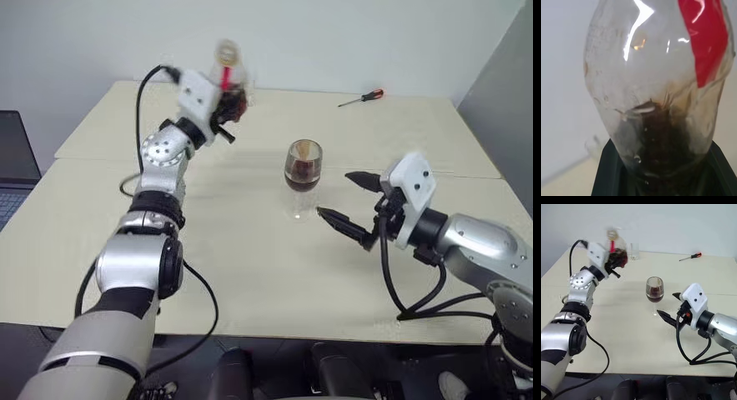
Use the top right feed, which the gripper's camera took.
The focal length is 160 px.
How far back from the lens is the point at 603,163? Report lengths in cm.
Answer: The camera is 6.6 centimeters from the point at 603,163.
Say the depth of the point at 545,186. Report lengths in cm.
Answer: Its depth is about 42.4 centimeters.
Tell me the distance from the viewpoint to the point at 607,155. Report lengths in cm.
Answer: About 6.9 centimeters from the camera.
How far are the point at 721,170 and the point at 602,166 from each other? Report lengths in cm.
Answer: 4.9 centimeters or so.
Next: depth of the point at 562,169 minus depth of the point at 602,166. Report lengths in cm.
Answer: by 40.0 centimeters
